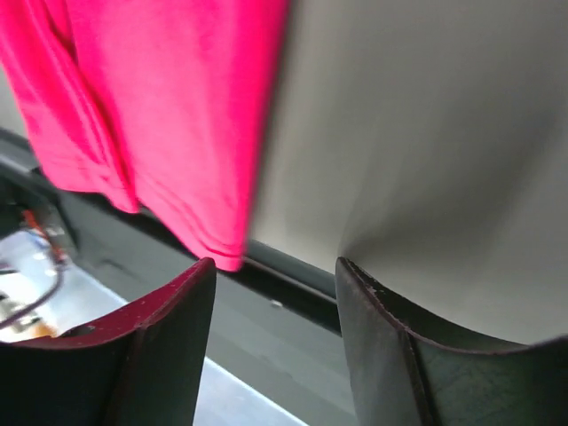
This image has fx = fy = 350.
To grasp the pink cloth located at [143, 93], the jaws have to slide left.
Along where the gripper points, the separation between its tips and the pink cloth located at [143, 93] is 6.4 cm.
